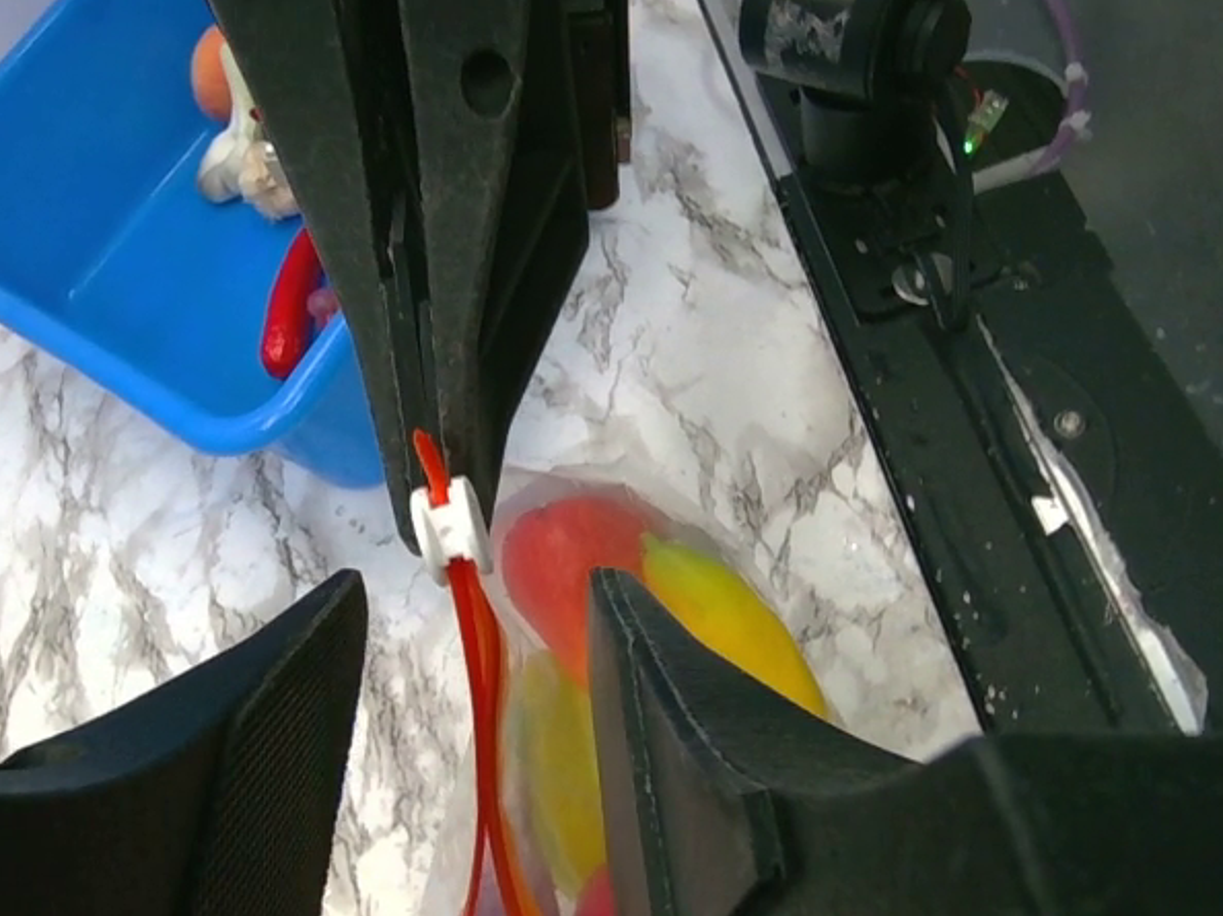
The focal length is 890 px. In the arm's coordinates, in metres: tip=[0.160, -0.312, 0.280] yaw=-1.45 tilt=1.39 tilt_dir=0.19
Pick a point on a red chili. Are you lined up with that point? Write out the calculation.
Red chili: at (289, 287)
Going straight down, the gripper lands at: (702, 814)
Offset right in the picture ≈ -0.211 m
Offset up in the picture ≈ 0.307 m
Picture right, in the arm's axes = (cos(yaw), sin(yaw)) = (cos(-1.45), sin(-1.45)) = (0.121, -0.993)
Picture up, in the arm's axes = (-sin(yaw), cos(yaw)) = (0.993, 0.121)
Move = offset right × picture right + offset up × picture up = -0.211 × (0.121, -0.993) + 0.307 × (0.993, 0.121) = (0.279, 0.247) m
Goal = tip + move = (0.160, -0.312) + (0.279, 0.247) = (0.439, -0.065) m
Length of the move = √(0.279² + 0.247²) = 0.373 m
Lined up (within 0.02 m)? 0.373 ≥ 0.02, so no
